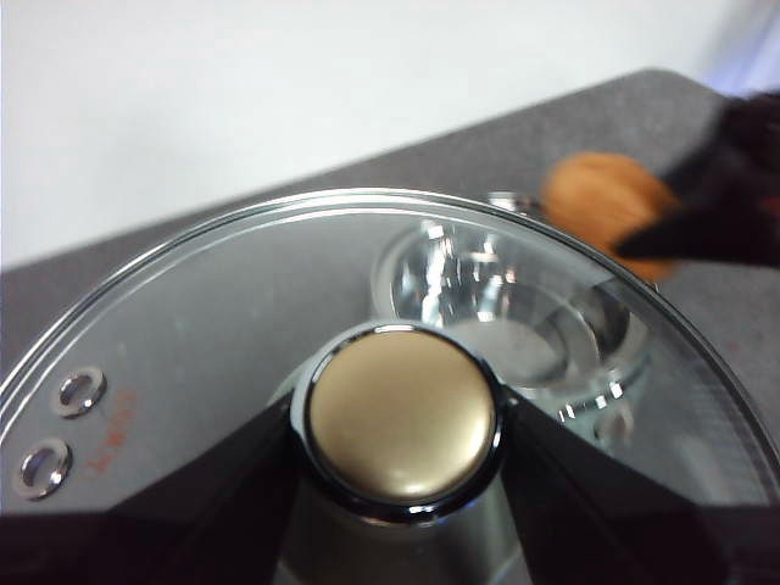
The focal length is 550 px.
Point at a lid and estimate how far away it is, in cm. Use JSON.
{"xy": [212, 323], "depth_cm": 19.5}
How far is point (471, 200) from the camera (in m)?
0.22
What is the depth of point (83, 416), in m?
0.17
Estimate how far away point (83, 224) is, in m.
0.70
